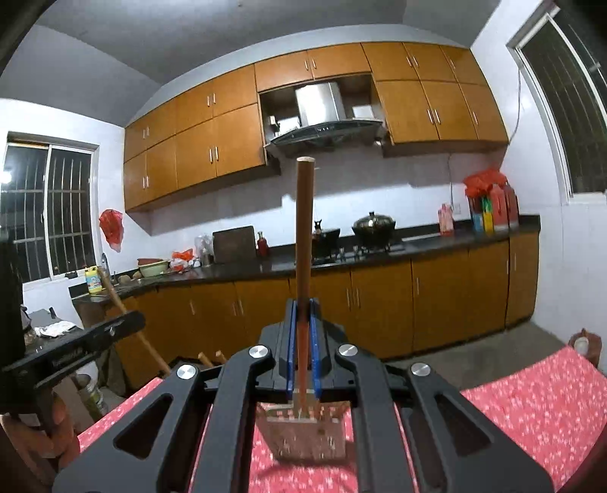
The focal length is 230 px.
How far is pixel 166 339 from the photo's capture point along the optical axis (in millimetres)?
1599

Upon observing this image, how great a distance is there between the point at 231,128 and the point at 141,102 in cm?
134.6

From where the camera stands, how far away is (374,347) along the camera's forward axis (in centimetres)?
138.0

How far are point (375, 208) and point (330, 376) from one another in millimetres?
1871

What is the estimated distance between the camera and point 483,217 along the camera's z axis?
1.463m

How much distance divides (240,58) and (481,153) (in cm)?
237.8

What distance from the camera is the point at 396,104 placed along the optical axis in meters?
1.363

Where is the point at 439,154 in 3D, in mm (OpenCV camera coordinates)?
(1183, -792, 1666)

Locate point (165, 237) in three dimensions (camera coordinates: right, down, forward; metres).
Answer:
(-1.471, -0.095, 2.208)

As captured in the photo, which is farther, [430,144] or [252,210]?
[252,210]

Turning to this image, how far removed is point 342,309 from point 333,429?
1.161 metres

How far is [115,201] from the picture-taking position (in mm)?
1758

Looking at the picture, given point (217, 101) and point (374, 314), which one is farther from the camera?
point (217, 101)

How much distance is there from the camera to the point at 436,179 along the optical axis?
5.566ft

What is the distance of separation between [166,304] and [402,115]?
2295 millimetres

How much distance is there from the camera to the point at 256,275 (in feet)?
4.751

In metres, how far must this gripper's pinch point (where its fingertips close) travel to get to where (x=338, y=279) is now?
1.260

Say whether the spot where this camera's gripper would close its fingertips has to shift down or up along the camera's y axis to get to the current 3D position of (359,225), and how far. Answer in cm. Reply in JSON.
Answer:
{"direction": "up", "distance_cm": 18.1}

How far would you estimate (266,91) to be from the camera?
4.979 ft

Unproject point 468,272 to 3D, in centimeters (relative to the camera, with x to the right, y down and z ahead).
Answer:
(105.5, 16.6, 121.6)

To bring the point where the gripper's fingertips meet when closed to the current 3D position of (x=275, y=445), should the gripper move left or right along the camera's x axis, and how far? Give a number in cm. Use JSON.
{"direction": "left", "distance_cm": 4.4}

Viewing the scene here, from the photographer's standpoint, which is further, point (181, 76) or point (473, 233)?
point (181, 76)

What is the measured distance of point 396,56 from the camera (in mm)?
1290

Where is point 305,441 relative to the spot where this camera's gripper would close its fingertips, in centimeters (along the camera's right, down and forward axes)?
(0.3, 25.2, 12.8)

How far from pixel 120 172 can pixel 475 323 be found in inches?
134.73
